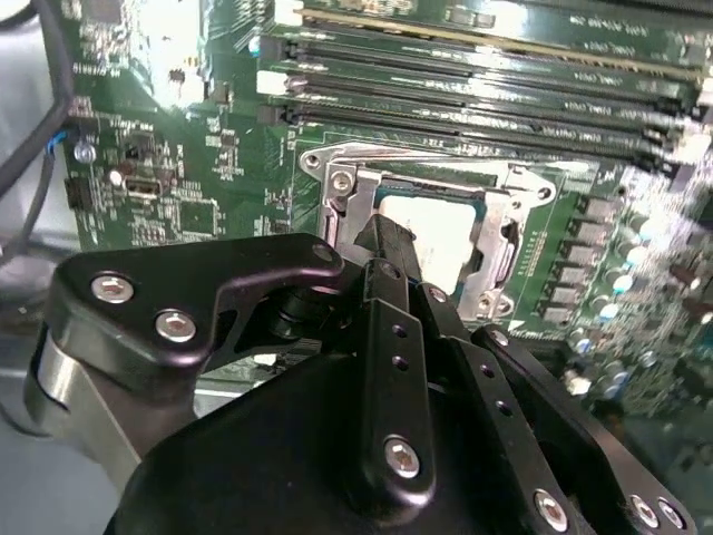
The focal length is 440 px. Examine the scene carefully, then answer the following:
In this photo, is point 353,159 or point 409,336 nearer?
point 409,336

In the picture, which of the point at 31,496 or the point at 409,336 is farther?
the point at 31,496

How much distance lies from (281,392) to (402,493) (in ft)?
0.08

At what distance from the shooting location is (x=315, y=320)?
11.1 cm

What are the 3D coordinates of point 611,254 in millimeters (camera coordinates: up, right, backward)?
(5, 115, -196)

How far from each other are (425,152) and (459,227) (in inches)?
1.34

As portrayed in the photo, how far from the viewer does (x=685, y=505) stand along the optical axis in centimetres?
19.9

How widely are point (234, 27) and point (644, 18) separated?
14.1cm

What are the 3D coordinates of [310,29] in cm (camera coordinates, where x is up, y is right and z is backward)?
(8.0, -1.5, -14.8)

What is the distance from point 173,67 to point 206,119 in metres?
0.02

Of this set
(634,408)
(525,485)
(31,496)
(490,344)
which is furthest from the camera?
(634,408)

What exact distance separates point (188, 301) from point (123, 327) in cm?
1.3

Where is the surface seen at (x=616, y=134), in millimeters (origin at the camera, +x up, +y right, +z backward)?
(50, 100, -167)

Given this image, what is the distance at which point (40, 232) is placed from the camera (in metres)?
0.20

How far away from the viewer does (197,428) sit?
0.06 meters

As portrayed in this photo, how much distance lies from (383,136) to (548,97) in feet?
0.20

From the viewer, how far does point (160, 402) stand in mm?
68

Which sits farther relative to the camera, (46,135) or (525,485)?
(46,135)

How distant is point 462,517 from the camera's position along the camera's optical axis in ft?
0.22

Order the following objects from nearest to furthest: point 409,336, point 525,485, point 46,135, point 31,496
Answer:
1. point 525,485
2. point 409,336
3. point 46,135
4. point 31,496

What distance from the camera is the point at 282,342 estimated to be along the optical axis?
0.353 feet

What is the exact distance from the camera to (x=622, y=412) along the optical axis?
24.2 cm

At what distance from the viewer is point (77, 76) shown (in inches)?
6.27
